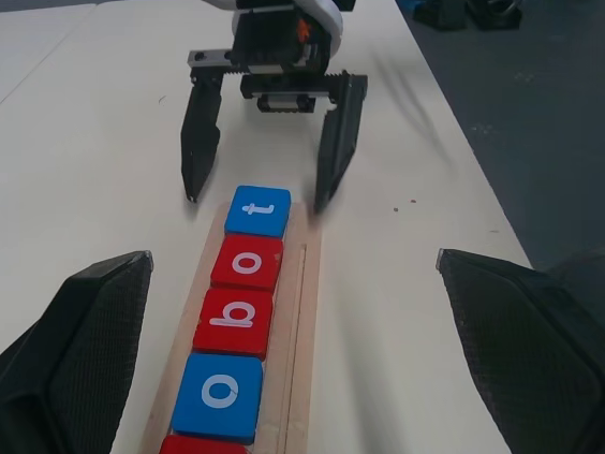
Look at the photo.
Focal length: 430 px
Confirm or deny: the blue block at [217, 401] is wider than 1 cm.
yes
what is distance of the pale wooden tray to the camera
(in centimetres) Reply in plain English.
The camera is separated from the pale wooden tray by 14.8 cm.
